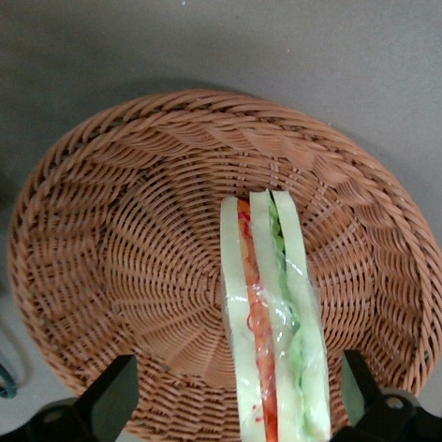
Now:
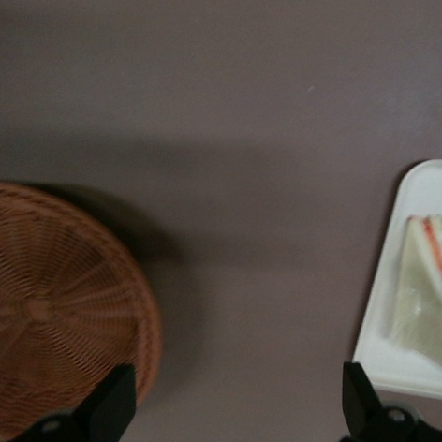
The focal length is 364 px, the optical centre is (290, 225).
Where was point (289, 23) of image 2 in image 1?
out of view
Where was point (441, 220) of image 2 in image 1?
out of view
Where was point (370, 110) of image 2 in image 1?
out of view
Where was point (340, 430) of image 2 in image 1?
out of view
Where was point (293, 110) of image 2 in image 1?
out of view
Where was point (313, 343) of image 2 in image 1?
out of view
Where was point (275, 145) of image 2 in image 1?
out of view
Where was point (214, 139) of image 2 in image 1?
out of view
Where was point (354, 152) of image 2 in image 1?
out of view
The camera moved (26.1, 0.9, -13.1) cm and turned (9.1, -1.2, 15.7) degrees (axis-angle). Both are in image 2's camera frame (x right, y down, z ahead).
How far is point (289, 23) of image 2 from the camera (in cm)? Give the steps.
Match in image 1: out of view, so can't triangulate
Depth ~ 33.7 cm
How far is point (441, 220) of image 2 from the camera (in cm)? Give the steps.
Match in image 1: out of view, so can't triangulate
Depth ~ 37.8 cm
